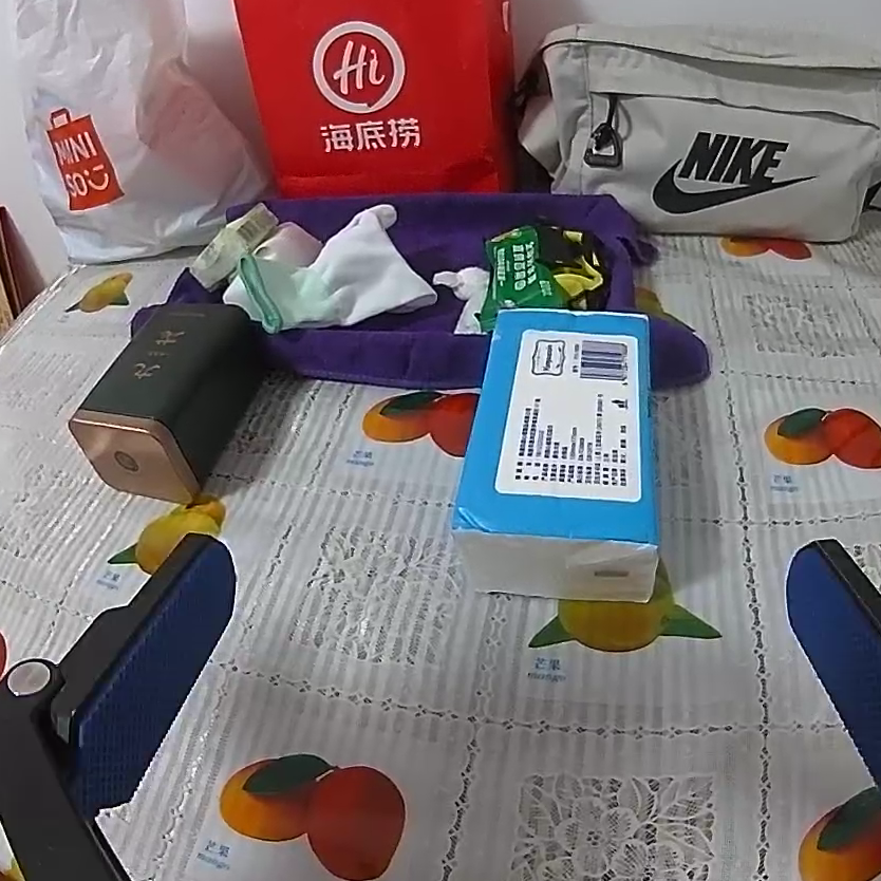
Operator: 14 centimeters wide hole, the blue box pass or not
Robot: yes
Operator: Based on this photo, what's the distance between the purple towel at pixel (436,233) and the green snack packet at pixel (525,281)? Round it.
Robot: 16 centimeters
